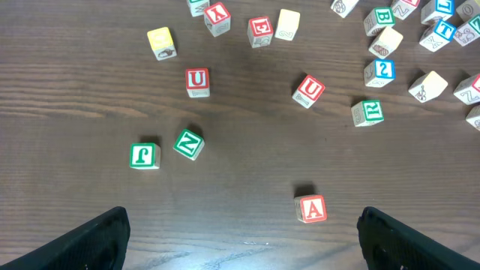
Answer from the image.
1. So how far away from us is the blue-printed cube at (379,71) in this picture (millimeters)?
351 mm.
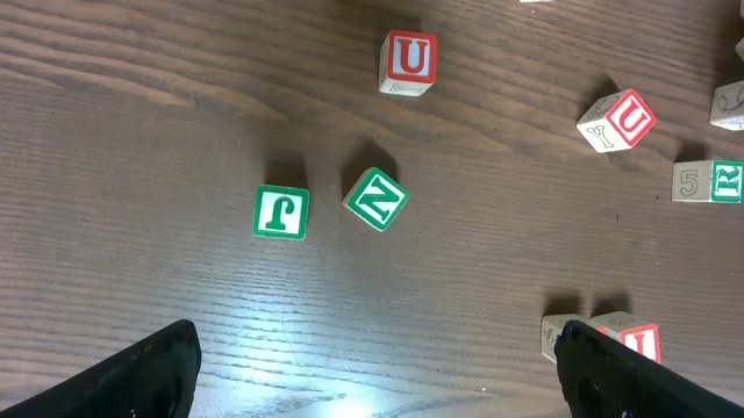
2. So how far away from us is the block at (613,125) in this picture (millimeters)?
254 mm.
